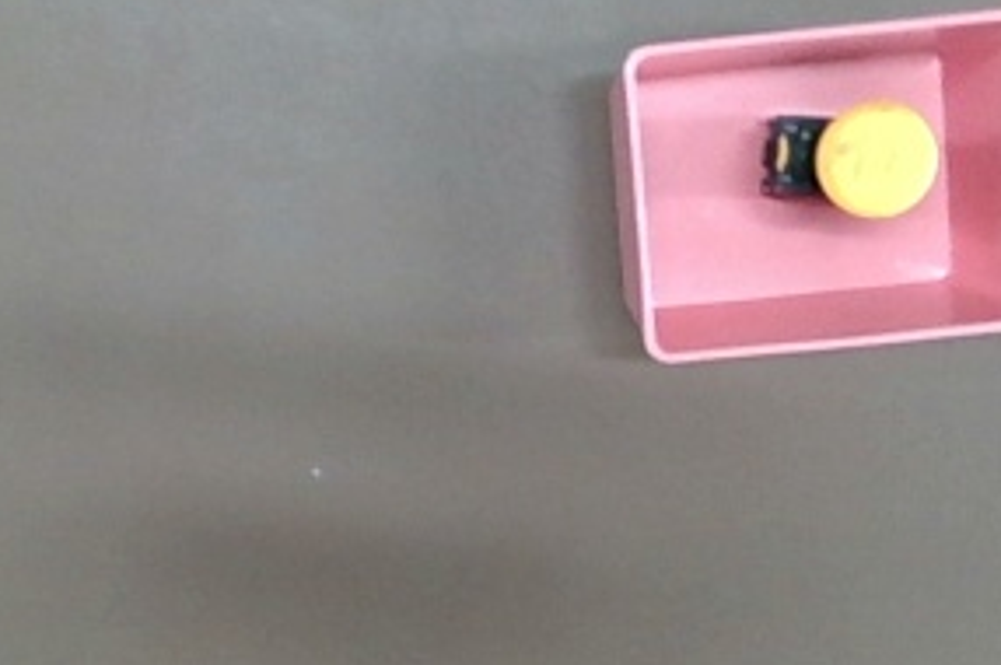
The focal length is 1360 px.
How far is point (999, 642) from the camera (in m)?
0.55
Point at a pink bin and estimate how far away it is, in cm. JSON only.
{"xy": [733, 271], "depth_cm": 53.2}
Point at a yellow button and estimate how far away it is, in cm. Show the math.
Pixel: (880, 148)
Edges: (817, 159), (936, 159)
Apparent span = 936 - 817 = 119 px
Physical span: about 3.9 cm
Depth = focal length * physical span / apparent span = 1360 * 3.9 / 119 = 44.6 cm
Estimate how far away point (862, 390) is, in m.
0.54
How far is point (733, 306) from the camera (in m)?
0.53
